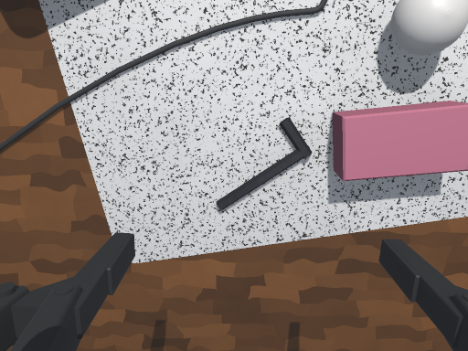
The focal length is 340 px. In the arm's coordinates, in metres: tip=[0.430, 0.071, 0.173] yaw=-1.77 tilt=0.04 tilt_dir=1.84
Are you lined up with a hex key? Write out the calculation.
Hex key: at (272, 169)
Going straight down, the gripper lands at: (253, 158)
Offset right in the image: about 0.016 m
Offset up in the image: about -0.006 m
Image right, in the arm's axes = (cos(yaw), sin(yaw)) = (cos(-1.77), sin(-1.77)) = (-0.198, -0.980)
Image up, in the arm's axes = (-sin(yaw), cos(yaw)) = (0.980, -0.198)
Move = offset right * image right + offset up * image up = 0.016 * (-0.198, -0.980) + (-0.006) * (0.980, -0.198) = (-0.009, -0.014) m
New position = tip + move = (0.430, 0.071) + (-0.009, -0.014) = (0.421, 0.057) m
Distance to move = sqrt((-0.009)^2 + (-0.014)^2) = 0.017 m
Lined up (within 0.02 m)? 0.017 < 0.02, so yes
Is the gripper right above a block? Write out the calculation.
Block: at (401, 141)
Going straight down, the gripper lands at: (253, 158)
Offset right in the image: about 0.097 m
Offset up in the image: about 0.023 m
Image right, in the arm's axes = (cos(yaw), sin(yaw)) = (cos(-1.77), sin(-1.77)) = (-0.198, -0.980)
Image up, in the arm's axes = (-sin(yaw), cos(yaw)) = (0.980, -0.198)
Move = offset right * image right + offset up * image up = 0.097 * (-0.198, -0.980) + 0.023 * (0.980, -0.198) = (0.003, -0.100) m
New position = tip + move = (0.430, 0.071) + (0.003, -0.100) = (0.433, -0.029) m
Distance to move = sqrt(0.003^2 + (-0.100)^2) = 0.100 m
Lined up (within 0.02 m)? 0.100 >= 0.02, so no
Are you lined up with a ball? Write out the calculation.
Ball: at (428, 24)
Going straight down, the gripper lands at: (253, 158)
Offset right in the image: about 0.097 m
Offset up in the image: about 0.093 m
Image right, in the arm's axes = (cos(yaw), sin(yaw)) = (cos(-1.77), sin(-1.77)) = (-0.198, -0.980)
Image up, in the arm's axes = (-sin(yaw), cos(yaw)) = (0.980, -0.198)
Move = offset right * image right + offset up * image up = 0.097 * (-0.198, -0.980) + 0.093 * (0.980, -0.198) = (0.072, -0.113) m
New position = tip + move = (0.430, 0.071) + (0.072, -0.113) = (0.502, -0.042) m
Distance to move = sqrt(0.072^2 + (-0.113)^2) = 0.134 m
Lined up (within 0.02 m)? 0.134 >= 0.02, so no
